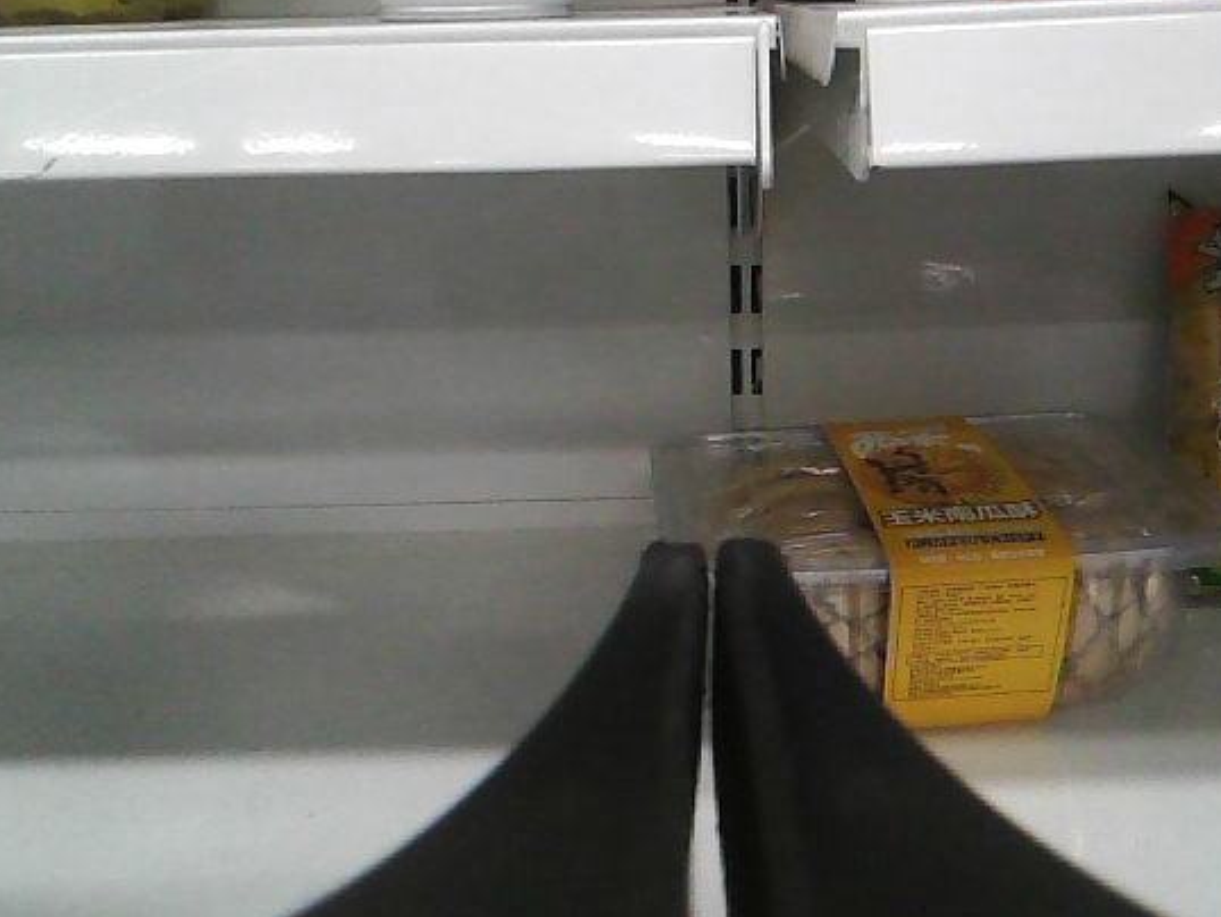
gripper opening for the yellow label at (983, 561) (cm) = 7.2
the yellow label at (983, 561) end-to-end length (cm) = 14.5
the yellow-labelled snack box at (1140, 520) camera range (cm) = 46.3
